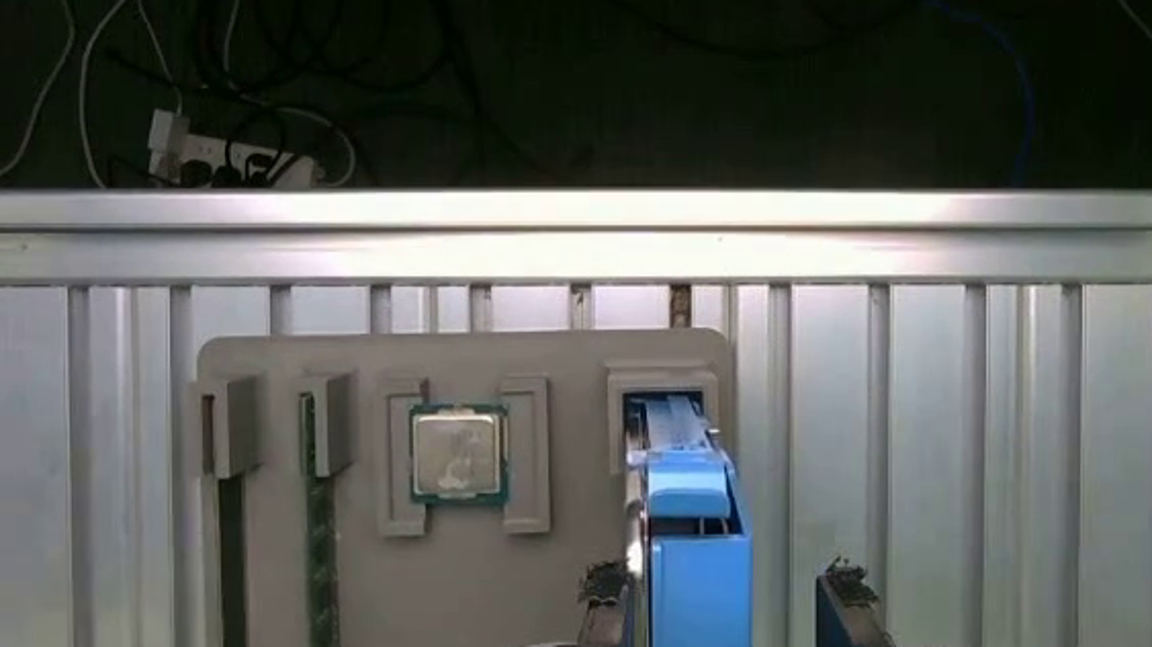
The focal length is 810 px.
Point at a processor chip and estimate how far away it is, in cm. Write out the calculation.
Position in the image: (457, 439)
Edges: (458, 406), (458, 500)
Span in the image = 500 - 406 = 94 px
Real span ≈ 3.6 cm
Distance = focal length × real span / span in the image = 810 × 3.6 / 94 = 31.0 cm
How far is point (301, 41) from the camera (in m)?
1.13
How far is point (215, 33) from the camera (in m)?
1.13
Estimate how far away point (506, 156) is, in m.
1.14
